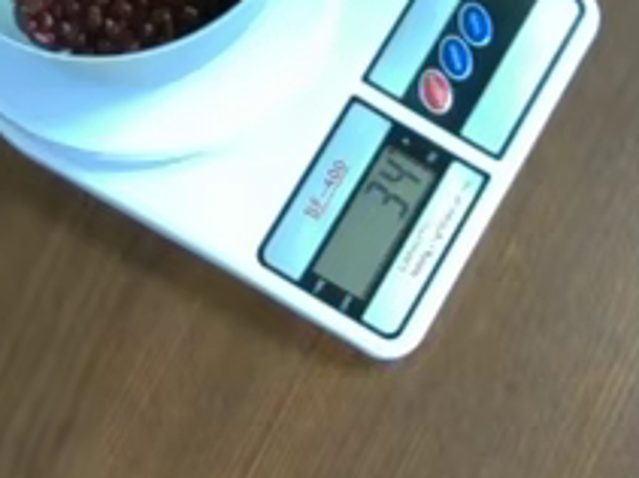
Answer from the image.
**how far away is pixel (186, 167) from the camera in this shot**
33.9 centimetres

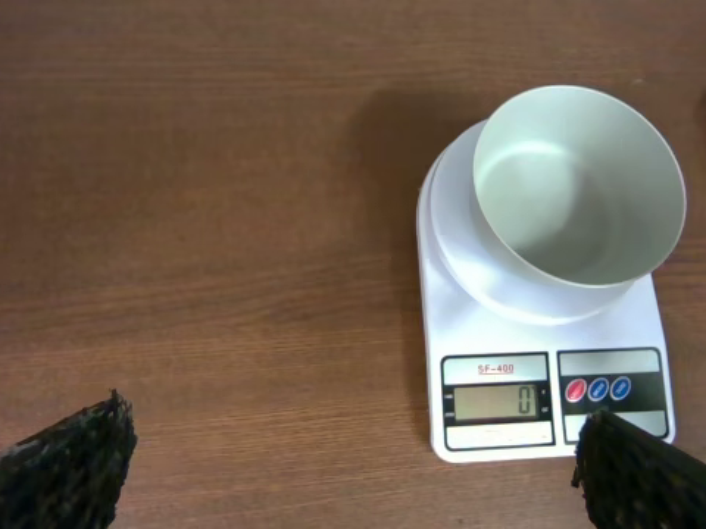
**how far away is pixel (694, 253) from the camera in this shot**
34.2 centimetres

